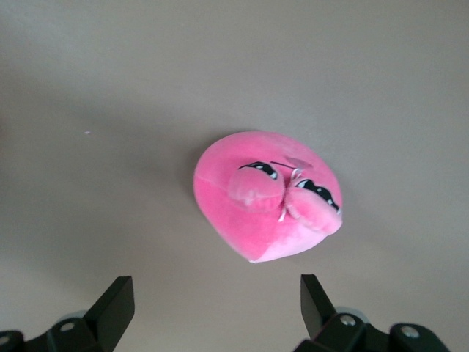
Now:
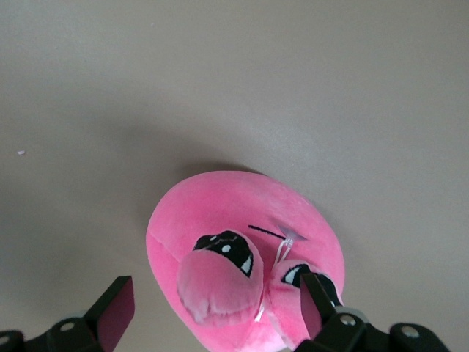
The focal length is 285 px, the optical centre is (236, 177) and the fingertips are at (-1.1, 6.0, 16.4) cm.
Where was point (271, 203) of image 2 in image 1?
[284, 148]
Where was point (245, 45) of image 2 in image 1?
[254, 35]
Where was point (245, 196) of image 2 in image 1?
[266, 144]
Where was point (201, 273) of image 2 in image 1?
[247, 177]
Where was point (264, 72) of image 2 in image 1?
[271, 55]
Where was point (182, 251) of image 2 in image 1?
[225, 182]
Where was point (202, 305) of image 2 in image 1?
[250, 193]
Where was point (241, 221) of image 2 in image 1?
[265, 158]
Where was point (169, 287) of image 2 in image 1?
[217, 212]
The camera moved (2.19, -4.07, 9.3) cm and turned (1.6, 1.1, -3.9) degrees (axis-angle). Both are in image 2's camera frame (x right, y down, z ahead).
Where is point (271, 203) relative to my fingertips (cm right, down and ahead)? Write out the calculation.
Same point in image 1: (284, 148)
Lens distortion: small
Without the rotation = (284, 148) rotated by (-1.6, -1.1, 3.9) degrees = (280, 159)
Disparity in y = 159 - 203 = -44 px
Pixels from centre = 159 - 177 = -18 px
Depth = (focal length * move down - pixels from centre * move ahead) / disparity = (285 * (-4.07) - (-18) * 9.3) / (-44) = (-1159.95 - (-167.4)) / (-44) = -992.55 / (-44) = 22.6 cm
Right of the camera = (x - centre x) * depth / focal length = (271 - 236) * 22.6 / 285 = 2.8 cm
Down from the camera = (y - centre y) * depth / focal length = (203 - 177) * 22.6 / 285 = 2.1 cm
Offset = (right, down, depth) - fingertips = (2.8, 2.1, 22.6) - (-1.1, 6.0, 16.4) = (3.9, -3.9, 6.2) cm
Between the fingers? no
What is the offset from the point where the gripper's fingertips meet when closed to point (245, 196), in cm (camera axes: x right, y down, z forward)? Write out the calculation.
Same point in image 1: (266, 144)
Lens distortion: small
Without the rotation = (266, 144) rotated by (-1.6, -1.1, 3.9) degrees = (262, 154)
Disparity in y = 154 - 196 = -42 px
Pixels from centre = 154 - 177 = -23 px
Depth = (focal length * move down - pixels from centre * move ahead) / disparity = (285 * (-4.07) - (-23) * 9.3) / (-42) = (-1159.95 - (-213.9)) / (-42) = -946.05 / (-42) = 22.5 cm
Right of the camera = (x - centre x) * depth / focal length = (245 - 236) * 22.5 / 285 = 0.7 cm
Down from the camera = (y - centre y) * depth / focal length = (196 - 177) * 22.5 / 285 = 1.5 cm
Offset = (right, down, depth) - fingertips = (0.7, 1.5, 22.5) - (-1.1, 6.0, 16.4) = (1.8, -4.5, 6.1) cm
Between the fingers? no
